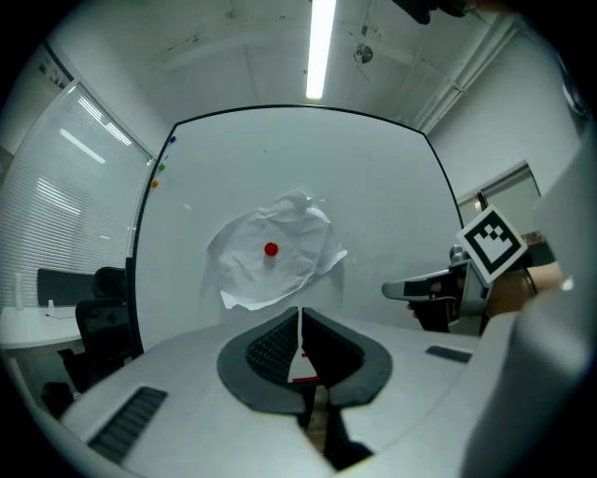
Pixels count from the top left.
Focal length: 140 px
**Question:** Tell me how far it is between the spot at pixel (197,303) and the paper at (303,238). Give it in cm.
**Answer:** 29.9

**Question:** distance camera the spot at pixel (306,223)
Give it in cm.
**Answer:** 32.9

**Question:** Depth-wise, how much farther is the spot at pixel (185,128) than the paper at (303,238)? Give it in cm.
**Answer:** 6.6

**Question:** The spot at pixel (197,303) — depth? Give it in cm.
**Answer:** 27.5

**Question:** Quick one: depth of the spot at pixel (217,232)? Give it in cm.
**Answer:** 31.1

